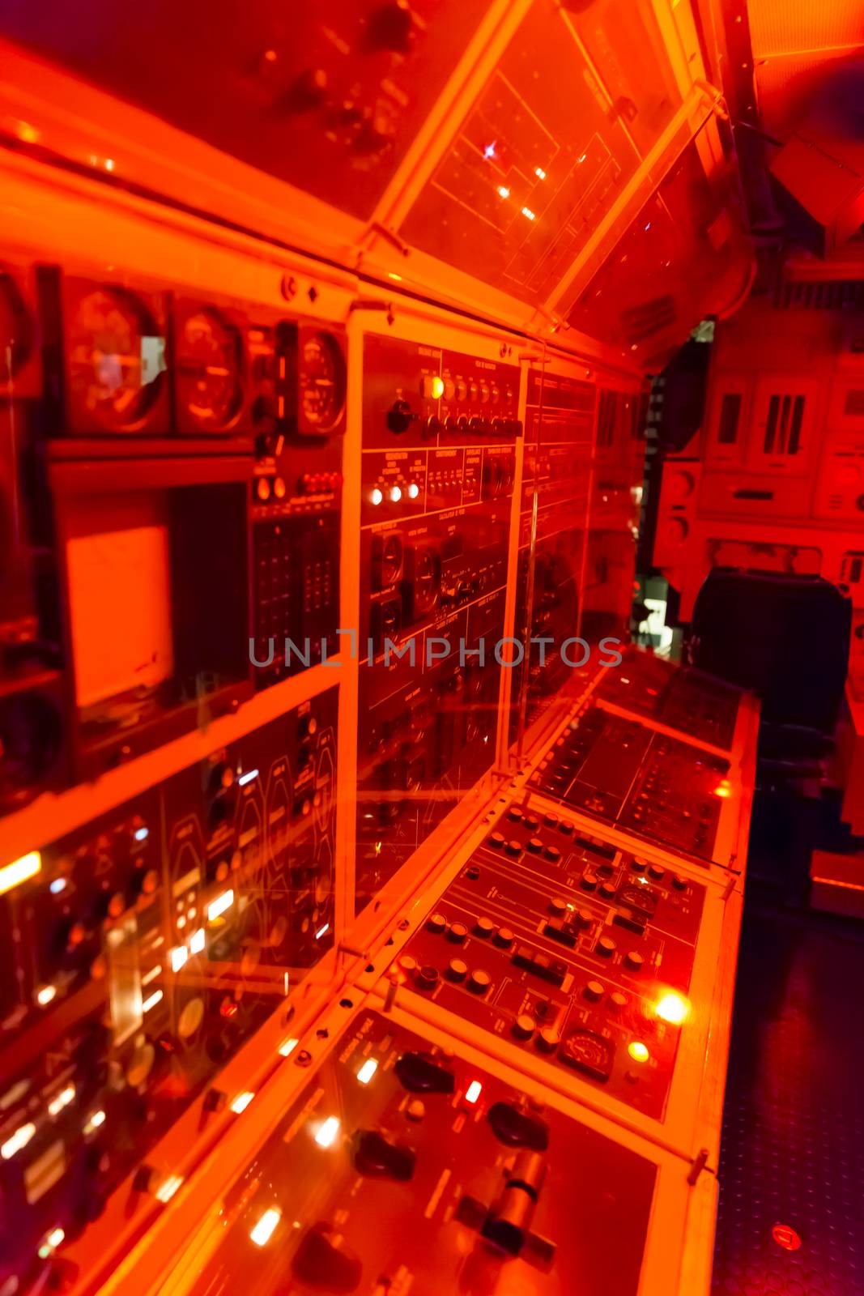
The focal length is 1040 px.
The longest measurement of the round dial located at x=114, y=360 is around eight centimetres.
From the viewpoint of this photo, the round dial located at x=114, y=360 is fifty-five centimetres away.
